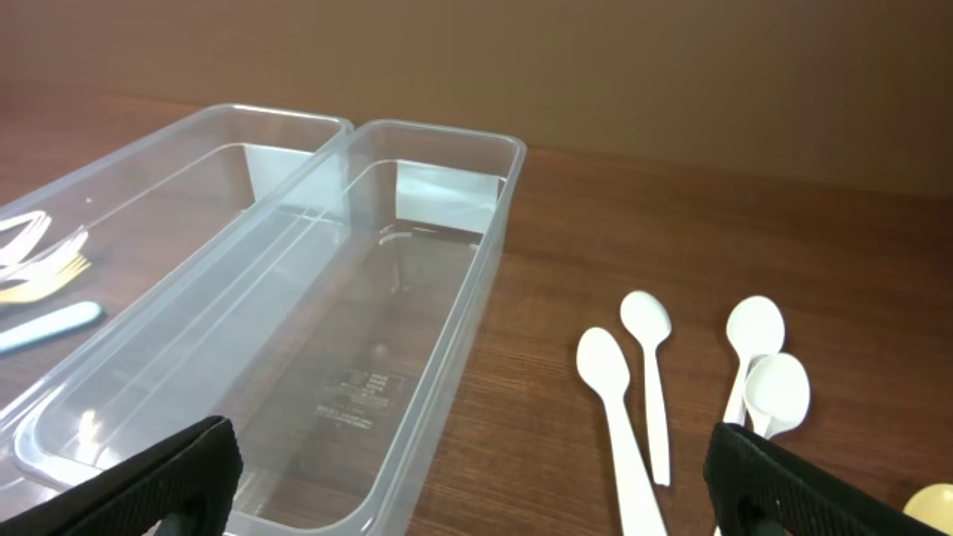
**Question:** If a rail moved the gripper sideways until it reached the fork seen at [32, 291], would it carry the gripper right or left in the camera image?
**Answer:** left

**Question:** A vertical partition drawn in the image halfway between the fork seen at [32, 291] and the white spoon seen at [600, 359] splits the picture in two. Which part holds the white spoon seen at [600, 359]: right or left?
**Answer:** right

